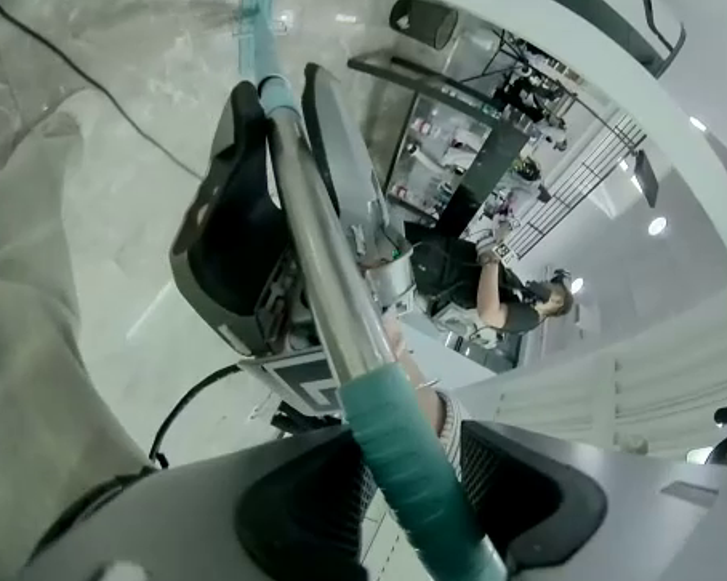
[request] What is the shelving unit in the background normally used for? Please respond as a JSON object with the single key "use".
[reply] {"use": "storing or displaying items"}
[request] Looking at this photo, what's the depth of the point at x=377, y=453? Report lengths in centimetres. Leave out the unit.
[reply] 7.3
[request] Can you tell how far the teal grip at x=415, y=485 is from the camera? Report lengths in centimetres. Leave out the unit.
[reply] 6.6
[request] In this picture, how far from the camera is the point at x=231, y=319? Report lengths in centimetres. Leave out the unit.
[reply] 12.0
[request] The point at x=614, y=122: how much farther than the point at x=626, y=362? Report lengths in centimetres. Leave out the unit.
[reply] 143.7
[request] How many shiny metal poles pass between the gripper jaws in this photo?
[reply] One metal pole.
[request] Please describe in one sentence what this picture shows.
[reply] A tilted wide-angle view shows gripper jaws around a metal pole with teal sections, with a second gripper device farther along the pole and a person in dark clothing standing near cluttered shelves in a bright room.
